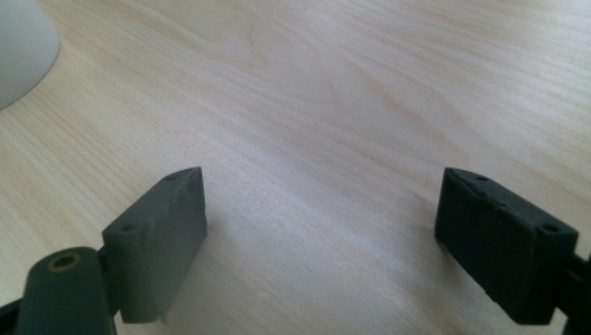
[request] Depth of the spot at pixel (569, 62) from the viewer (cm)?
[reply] 13.8 centimeters
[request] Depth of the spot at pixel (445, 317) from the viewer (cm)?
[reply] 8.8 centimeters
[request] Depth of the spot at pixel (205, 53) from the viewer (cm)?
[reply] 14.3 centimeters
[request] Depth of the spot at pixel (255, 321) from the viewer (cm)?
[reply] 8.8 centimeters
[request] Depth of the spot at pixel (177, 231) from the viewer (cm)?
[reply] 7.5 centimeters
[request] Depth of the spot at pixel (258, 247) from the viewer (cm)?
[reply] 9.9 centimeters
